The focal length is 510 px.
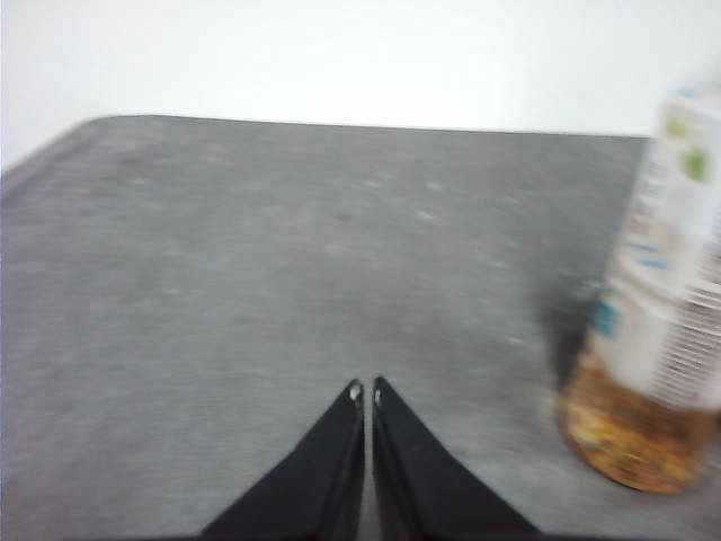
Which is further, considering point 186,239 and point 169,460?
point 186,239

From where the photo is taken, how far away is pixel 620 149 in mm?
660

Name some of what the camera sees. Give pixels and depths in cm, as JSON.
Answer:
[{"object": "amber bottle", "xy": [652, 327], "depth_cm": 20.7}]

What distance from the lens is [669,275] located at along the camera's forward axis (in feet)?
0.637

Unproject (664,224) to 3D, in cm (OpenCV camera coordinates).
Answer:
(10.9, -1.7, 18.9)

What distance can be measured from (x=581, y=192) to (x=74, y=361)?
19.06 inches

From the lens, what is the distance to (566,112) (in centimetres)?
68.6

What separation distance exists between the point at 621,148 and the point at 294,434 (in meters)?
0.592

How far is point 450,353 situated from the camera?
0.323 meters

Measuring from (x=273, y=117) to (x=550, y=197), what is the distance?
370 mm

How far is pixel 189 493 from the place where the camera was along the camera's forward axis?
0.779 ft

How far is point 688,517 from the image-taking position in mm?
236

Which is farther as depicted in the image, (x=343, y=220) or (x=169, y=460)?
(x=343, y=220)

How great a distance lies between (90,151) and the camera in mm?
591

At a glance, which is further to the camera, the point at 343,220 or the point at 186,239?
the point at 343,220

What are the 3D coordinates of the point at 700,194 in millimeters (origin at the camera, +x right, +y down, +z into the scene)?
(113, -26, 176)

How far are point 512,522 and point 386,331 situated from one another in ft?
0.885

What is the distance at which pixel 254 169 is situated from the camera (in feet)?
1.843
